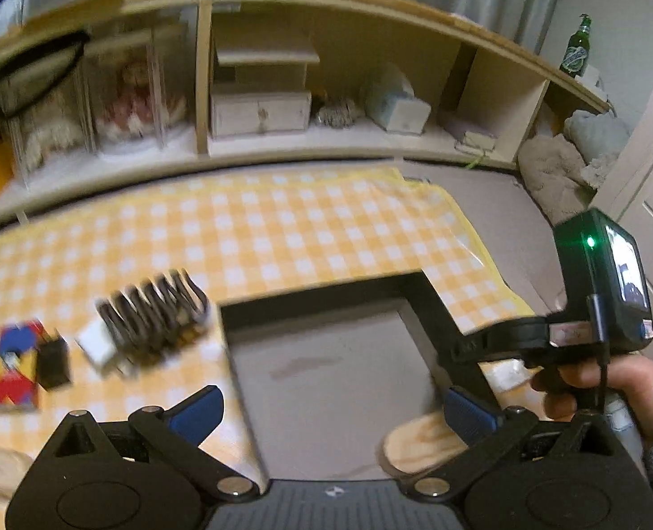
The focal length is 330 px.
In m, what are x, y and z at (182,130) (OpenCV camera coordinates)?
(-0.249, -0.243, 0.517)

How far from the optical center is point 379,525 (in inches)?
1.71

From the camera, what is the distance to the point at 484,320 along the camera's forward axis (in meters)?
0.36

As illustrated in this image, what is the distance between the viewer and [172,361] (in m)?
0.27

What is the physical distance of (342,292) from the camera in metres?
0.30

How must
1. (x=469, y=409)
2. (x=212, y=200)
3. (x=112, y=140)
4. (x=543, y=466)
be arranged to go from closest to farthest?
(x=543, y=466) → (x=469, y=409) → (x=212, y=200) → (x=112, y=140)

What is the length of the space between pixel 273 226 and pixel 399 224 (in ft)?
0.54

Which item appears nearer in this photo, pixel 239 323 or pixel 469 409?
pixel 469 409

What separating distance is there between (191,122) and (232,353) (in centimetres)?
44.8

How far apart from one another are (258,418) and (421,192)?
392mm

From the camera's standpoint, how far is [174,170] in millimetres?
468

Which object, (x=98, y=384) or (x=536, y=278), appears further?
(x=536, y=278)

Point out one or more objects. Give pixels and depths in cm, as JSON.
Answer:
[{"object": "coil rack", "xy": [153, 313], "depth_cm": 25.2}]

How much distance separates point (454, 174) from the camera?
63.7 cm

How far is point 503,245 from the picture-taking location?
1.692 feet

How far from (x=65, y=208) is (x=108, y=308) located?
316 mm

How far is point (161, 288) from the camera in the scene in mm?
268

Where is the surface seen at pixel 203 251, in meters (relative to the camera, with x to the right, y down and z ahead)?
(-0.134, -0.018, 0.351)
